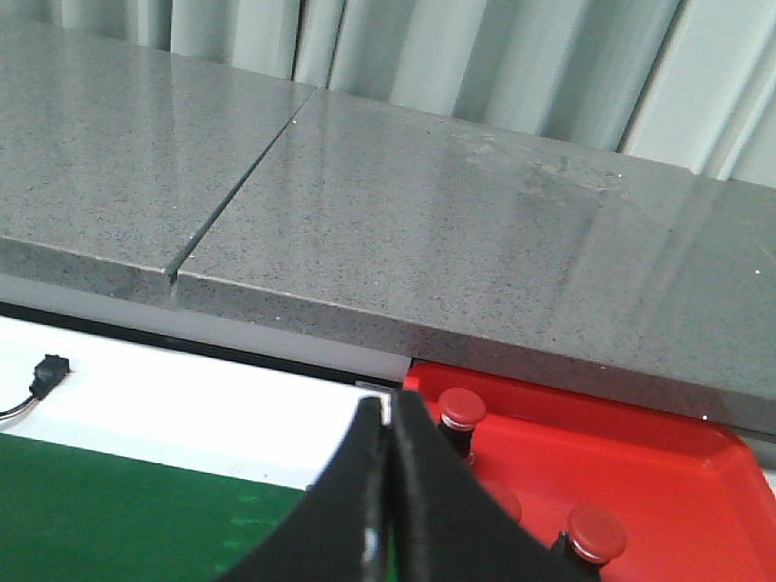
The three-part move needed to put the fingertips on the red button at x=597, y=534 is 13.4 centimetres to the right, 22.4 centimetres down and 21.2 centimetres forward.
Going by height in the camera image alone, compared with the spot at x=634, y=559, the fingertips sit higher.
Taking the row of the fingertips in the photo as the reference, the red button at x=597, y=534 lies below it.
